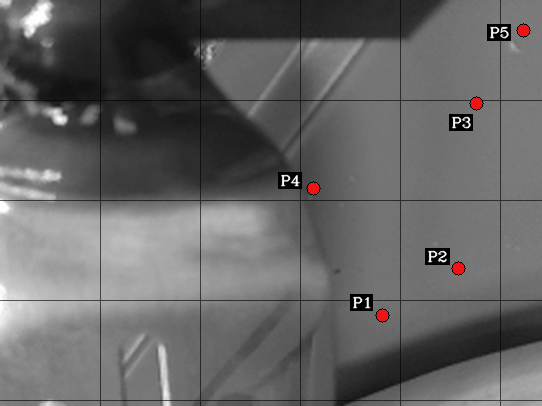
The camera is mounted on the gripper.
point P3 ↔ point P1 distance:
1.8 inches
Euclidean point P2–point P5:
1.8 inches
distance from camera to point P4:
4.9 inches
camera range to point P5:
4.7 inches
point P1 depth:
5.4 inches
